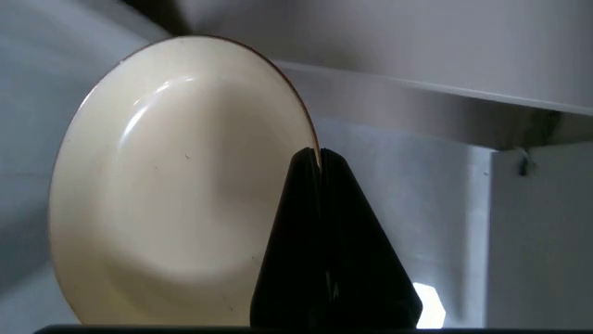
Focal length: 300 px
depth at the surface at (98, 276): 159 mm
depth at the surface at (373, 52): 254 mm
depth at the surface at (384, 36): 252 mm
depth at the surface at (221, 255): 165 mm
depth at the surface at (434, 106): 485 mm
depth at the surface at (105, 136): 175 mm
